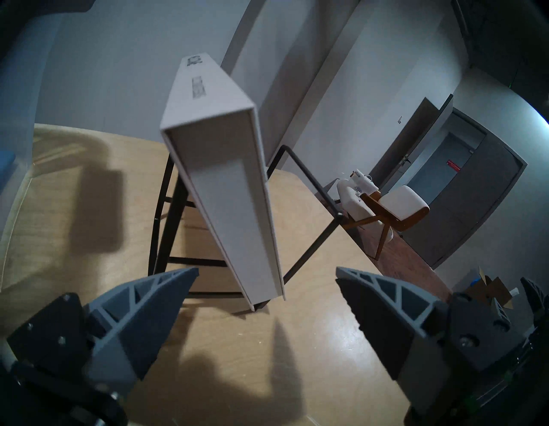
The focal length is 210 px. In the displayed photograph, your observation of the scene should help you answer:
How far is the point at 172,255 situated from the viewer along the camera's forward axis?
22.3 cm

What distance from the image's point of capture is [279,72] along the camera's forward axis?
1.390 m

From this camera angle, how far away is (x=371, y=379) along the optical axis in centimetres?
21.3

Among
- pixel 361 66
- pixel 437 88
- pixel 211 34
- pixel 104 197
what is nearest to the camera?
pixel 104 197

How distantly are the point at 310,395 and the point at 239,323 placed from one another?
0.322ft

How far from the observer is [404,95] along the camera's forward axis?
2.187m

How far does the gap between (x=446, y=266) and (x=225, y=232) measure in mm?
3875

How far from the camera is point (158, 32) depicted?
78.6 cm

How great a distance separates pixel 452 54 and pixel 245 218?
12.349ft

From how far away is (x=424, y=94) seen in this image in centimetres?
235.2

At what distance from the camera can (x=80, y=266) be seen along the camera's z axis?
16.1 centimetres

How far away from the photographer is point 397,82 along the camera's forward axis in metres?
1.709

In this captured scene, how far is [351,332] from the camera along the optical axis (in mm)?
259

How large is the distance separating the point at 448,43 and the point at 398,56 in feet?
4.773

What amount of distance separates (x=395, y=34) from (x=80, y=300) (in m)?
2.197

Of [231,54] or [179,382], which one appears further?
[231,54]

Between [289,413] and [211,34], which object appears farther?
[211,34]

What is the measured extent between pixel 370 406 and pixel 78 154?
1.612ft

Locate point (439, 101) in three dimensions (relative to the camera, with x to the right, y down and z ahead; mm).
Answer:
(2537, -1649, 2633)

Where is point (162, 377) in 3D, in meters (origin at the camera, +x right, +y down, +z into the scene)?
(-0.081, 0.126, 0.135)

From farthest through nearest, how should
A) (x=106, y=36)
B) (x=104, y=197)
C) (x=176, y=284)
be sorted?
(x=106, y=36) > (x=104, y=197) > (x=176, y=284)

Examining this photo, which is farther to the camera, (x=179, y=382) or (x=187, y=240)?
(x=187, y=240)

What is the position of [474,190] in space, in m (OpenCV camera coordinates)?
(2.914, -0.305, 2.480)
